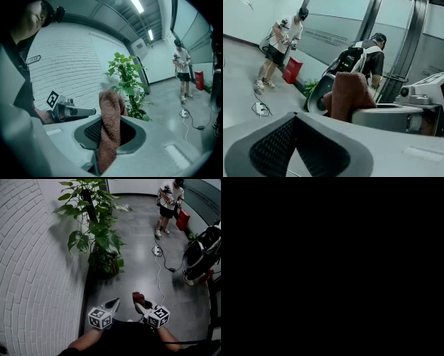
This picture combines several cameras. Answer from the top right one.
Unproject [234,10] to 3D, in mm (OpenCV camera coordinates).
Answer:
(-3277, -2544, 2617)

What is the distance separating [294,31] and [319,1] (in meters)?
1.731

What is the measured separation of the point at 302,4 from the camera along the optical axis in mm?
2950

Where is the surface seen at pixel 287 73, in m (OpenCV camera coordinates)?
(-1.124, -0.347, 2.838)

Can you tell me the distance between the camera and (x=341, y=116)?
174 millimetres

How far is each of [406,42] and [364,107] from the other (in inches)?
83.84

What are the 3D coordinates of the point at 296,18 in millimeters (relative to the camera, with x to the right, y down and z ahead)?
(-560, -1123, 1699)

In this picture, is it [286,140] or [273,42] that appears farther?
[273,42]

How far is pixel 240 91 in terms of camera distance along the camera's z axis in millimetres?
1516

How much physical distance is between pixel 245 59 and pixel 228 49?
2.067ft

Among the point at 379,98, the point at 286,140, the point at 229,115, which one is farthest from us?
the point at 379,98

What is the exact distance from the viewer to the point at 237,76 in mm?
1759

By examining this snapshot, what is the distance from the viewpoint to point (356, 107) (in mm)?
177

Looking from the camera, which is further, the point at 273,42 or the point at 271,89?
the point at 271,89

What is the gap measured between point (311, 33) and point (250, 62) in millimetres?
1786

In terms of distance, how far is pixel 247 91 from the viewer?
163.4cm

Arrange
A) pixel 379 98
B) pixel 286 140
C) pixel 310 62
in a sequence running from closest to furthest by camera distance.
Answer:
pixel 286 140
pixel 379 98
pixel 310 62

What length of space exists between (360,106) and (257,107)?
5.582ft

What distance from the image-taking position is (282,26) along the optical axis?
1.648m

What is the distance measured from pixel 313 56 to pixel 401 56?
1830 mm

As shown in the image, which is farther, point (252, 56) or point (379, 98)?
point (252, 56)

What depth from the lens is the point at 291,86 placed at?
9.146ft

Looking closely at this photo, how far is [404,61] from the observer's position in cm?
186.6
